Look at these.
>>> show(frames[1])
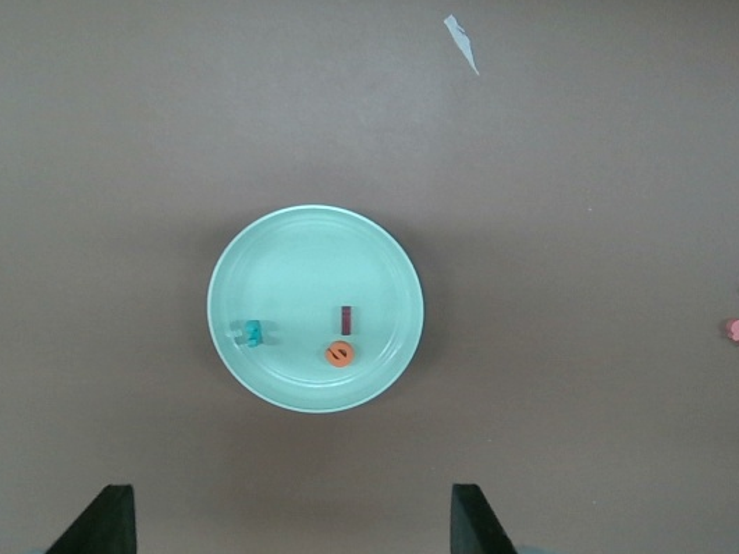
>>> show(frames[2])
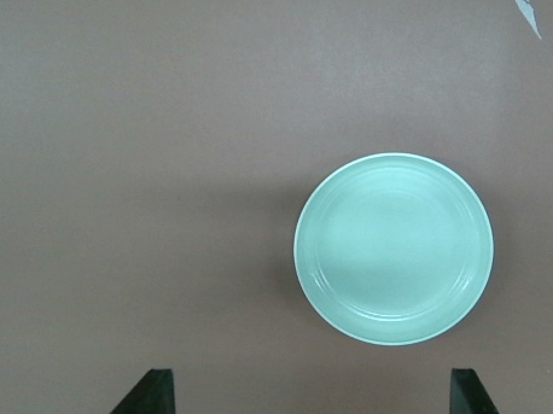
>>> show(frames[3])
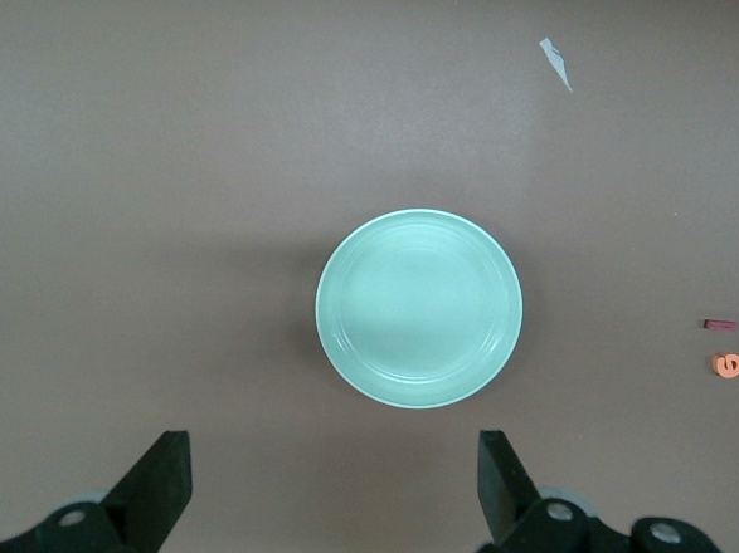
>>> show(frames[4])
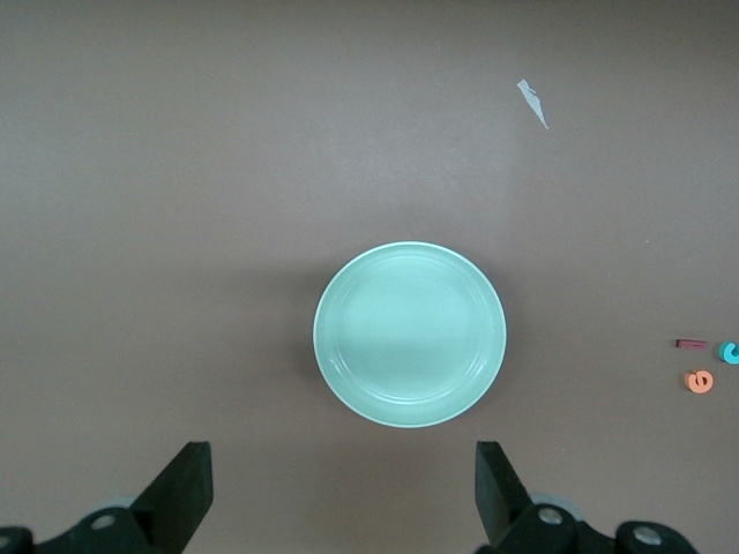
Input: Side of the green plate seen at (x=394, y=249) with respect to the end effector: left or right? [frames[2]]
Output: right
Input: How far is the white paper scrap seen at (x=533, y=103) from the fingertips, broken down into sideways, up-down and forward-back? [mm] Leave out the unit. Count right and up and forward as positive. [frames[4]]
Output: +171, +216, +301
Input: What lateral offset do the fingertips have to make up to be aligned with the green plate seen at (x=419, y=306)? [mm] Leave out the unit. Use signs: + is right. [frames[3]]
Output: +63
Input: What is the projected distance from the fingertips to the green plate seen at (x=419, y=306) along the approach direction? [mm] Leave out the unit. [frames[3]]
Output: 321
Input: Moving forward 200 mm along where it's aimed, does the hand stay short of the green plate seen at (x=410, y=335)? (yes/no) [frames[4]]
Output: yes
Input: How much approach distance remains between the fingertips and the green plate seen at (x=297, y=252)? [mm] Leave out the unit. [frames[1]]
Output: 342
